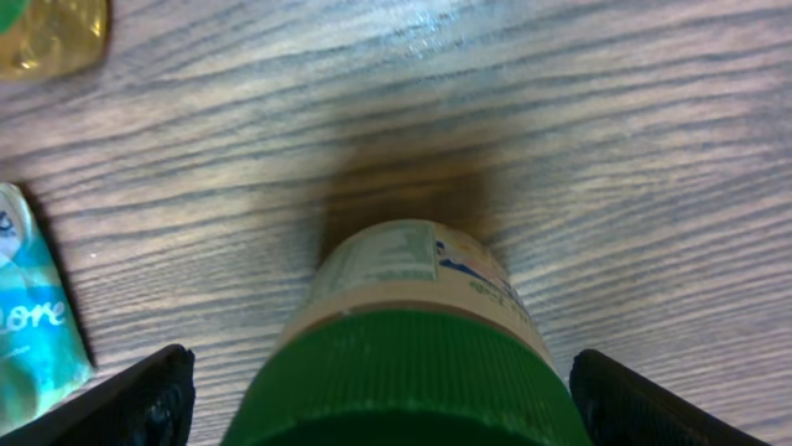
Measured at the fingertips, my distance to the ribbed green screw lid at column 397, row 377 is 1.5 inches.
